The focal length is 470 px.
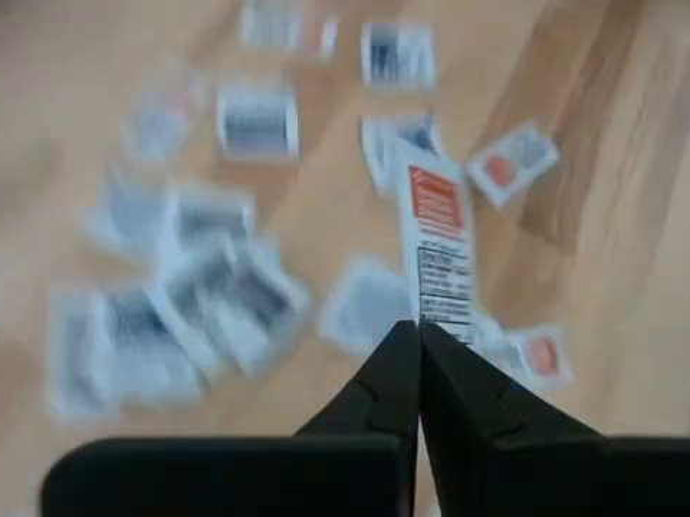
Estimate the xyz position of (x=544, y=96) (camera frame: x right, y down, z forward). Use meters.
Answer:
(0.138, -0.112, 0.316)

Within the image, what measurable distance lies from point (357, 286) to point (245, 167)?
0.320ft

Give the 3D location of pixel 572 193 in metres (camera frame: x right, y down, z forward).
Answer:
(0.146, -0.042, 0.290)

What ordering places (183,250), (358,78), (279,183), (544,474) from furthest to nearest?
(358,78) > (279,183) > (183,250) > (544,474)

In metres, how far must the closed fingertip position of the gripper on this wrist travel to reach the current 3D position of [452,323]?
0.15

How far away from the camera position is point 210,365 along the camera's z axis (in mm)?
236

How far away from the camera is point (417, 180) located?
285 millimetres

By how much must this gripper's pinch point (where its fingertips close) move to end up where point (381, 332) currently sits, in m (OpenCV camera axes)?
(0.003, 0.020, 0.140)

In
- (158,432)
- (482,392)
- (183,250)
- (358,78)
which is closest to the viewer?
(482,392)

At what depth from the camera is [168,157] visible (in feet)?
0.91

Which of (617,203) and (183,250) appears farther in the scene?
(617,203)

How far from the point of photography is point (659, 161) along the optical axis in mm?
305

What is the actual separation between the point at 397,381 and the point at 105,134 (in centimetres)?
27.0

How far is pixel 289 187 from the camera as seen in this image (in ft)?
0.91

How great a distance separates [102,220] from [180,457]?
0.26 m

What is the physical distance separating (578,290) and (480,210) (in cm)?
7.4

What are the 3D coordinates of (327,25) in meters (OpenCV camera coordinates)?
(-0.012, -0.160, 0.322)

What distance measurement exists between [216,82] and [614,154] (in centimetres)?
26.5

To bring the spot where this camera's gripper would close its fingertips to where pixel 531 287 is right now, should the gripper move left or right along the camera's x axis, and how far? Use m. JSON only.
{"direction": "right", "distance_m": 0.091}

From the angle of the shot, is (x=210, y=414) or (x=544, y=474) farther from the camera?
(x=210, y=414)

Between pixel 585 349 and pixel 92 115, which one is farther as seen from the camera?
pixel 92 115

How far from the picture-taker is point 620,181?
0.972 ft

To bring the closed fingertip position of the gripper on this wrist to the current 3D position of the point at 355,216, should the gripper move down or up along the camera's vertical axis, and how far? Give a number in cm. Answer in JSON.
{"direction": "up", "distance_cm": 4.4}

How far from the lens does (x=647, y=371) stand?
25.2cm

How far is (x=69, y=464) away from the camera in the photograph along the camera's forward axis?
3.7cm

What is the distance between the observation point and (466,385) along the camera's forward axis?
0.07 metres

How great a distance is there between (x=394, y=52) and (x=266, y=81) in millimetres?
90
